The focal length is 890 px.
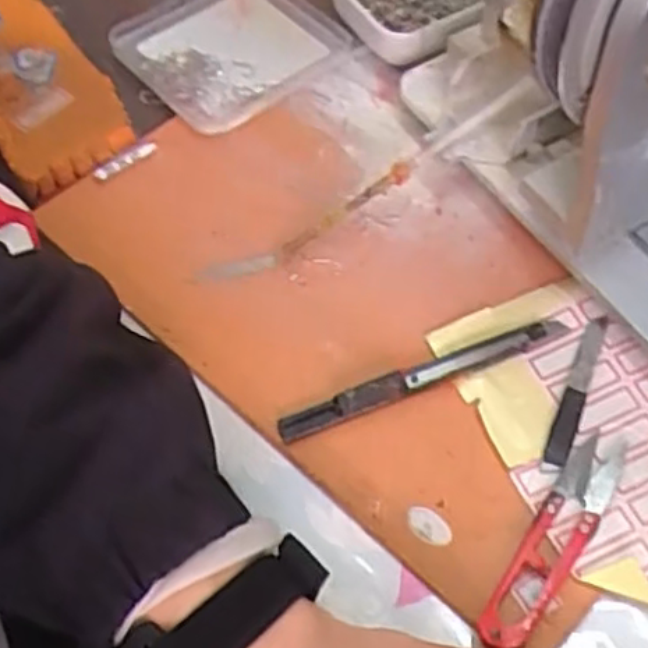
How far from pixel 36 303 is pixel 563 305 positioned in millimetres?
232

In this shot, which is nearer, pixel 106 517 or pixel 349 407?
pixel 106 517

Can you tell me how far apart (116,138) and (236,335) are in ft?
0.460

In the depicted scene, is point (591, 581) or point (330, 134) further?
point (330, 134)

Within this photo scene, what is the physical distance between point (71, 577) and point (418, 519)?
0.138 meters

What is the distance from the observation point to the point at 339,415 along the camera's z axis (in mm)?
386

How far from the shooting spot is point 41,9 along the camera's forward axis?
53.6cm

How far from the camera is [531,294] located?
1.381 ft

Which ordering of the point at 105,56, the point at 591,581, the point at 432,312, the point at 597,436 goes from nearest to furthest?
1. the point at 591,581
2. the point at 597,436
3. the point at 432,312
4. the point at 105,56

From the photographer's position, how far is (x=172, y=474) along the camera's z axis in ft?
1.063

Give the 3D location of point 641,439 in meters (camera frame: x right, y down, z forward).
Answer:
(0.135, 0.049, 0.378)

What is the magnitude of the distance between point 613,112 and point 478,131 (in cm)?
12.1

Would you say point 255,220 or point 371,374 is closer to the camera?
point 371,374

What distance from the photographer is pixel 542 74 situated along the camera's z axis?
33.5 centimetres

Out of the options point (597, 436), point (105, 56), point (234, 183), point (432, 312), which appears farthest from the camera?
point (105, 56)

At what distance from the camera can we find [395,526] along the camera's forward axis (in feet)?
1.189

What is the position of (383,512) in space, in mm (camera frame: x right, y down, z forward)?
(25, 77, 365)

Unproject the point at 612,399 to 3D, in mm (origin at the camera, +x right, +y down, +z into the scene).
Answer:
(126, 33, 389)

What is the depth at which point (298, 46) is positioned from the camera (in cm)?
52.5

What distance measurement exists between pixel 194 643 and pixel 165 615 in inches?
0.53

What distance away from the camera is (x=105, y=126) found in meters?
0.479

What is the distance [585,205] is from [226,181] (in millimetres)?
185

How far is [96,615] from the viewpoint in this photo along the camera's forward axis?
307 mm
